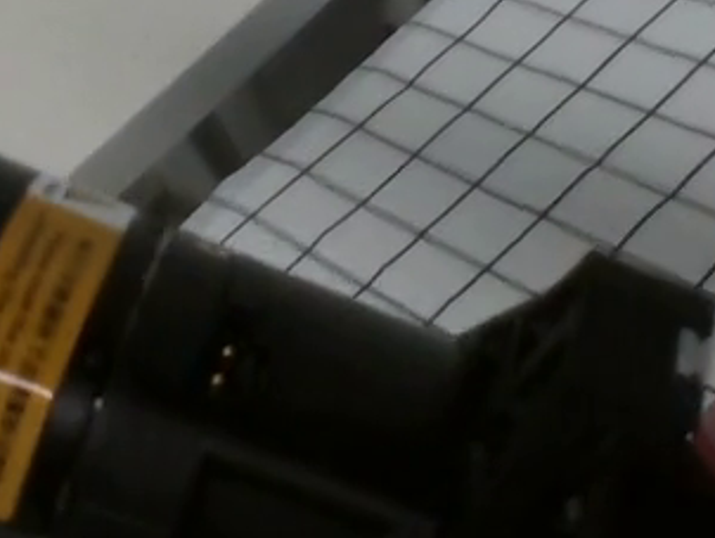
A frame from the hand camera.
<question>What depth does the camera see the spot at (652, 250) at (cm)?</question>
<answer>approx. 61.6 centimetres</answer>
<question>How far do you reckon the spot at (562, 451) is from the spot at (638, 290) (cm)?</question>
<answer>approx. 3.1 centimetres</answer>
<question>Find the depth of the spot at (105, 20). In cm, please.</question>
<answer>approx. 83.5 centimetres</answer>
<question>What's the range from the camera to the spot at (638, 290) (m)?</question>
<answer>approx. 0.228 metres</answer>
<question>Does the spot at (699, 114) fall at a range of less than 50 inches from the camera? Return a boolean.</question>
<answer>true</answer>
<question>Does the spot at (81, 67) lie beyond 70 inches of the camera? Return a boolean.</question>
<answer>false</answer>
